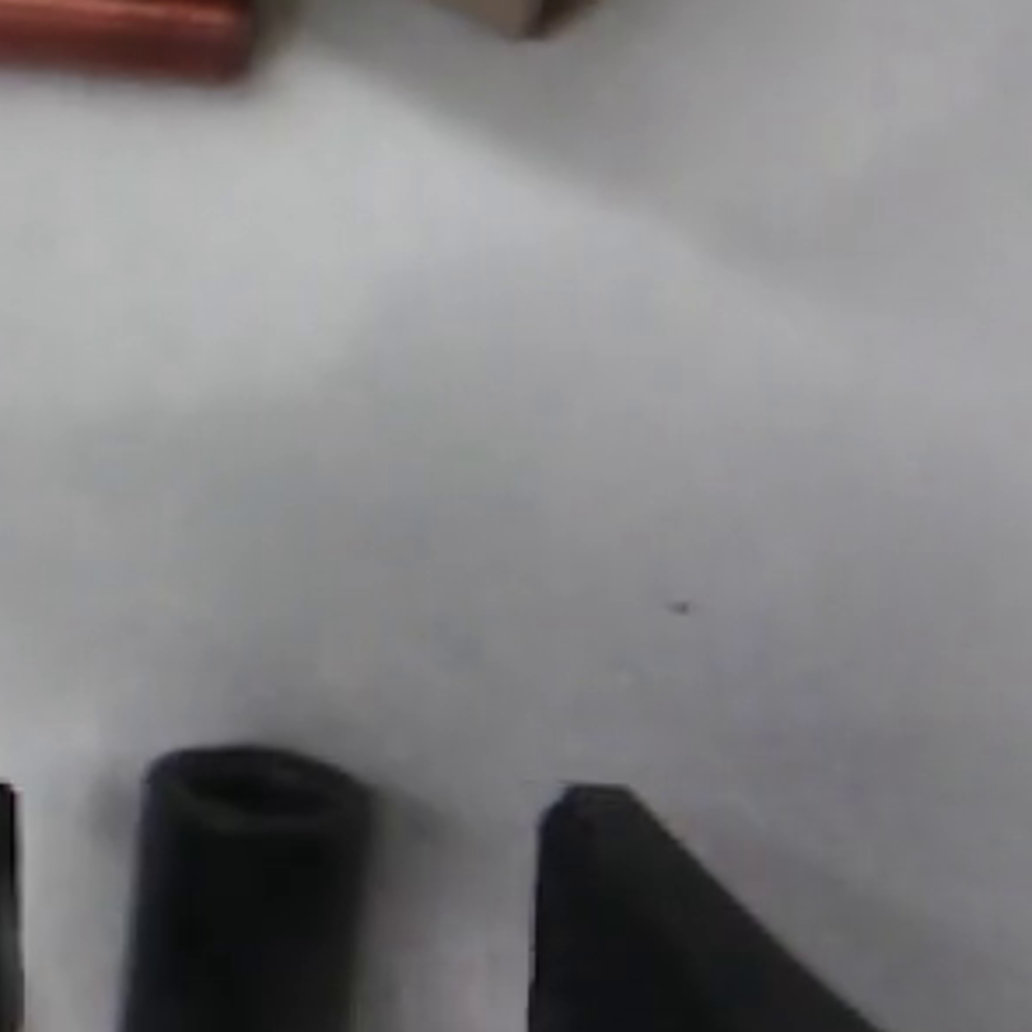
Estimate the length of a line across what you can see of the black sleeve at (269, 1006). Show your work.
Physical span ≈ 1.8 cm
Edges: (122, 990), (351, 1016)
Span in the image = √((351 − 122)² + (1016 − 990)²) = 230 px
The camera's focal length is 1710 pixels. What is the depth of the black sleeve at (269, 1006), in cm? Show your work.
Depth = focal length × physical span / span in the image = 1710 × 1.8 / 230 = 13.4 cm
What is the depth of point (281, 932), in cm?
12.8
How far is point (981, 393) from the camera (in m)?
0.131
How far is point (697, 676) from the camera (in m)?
0.136
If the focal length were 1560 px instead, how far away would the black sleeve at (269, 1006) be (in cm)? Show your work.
Depth = focal length × physical span / span in the image = 1560 × 1.8 / 230 = 12.2 cm
